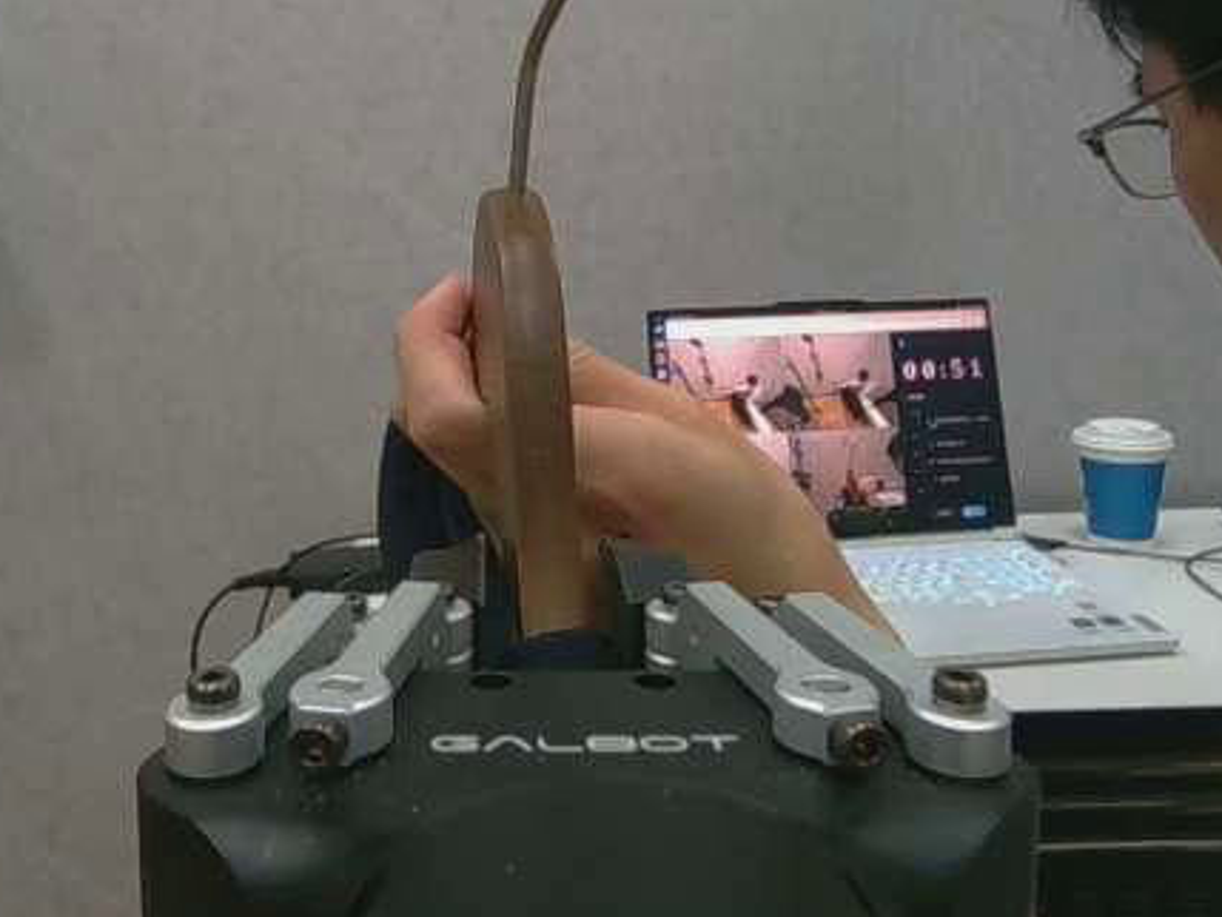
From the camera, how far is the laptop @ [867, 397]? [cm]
108.2 centimeters
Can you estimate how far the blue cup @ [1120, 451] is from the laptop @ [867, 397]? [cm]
25.2 centimeters
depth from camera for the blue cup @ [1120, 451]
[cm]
107.8 centimeters
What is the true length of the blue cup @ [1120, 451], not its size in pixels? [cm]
11.7 centimeters
